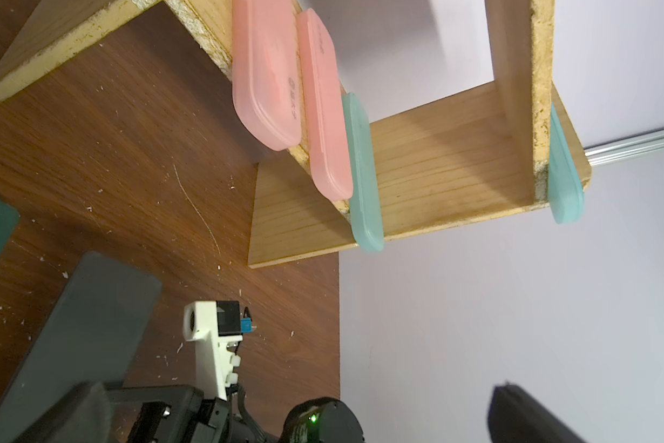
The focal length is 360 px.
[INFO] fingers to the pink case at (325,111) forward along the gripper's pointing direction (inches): 12.6
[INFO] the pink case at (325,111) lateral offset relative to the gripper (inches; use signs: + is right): +0.7
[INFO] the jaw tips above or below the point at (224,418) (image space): above
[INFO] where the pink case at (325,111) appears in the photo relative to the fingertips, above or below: above
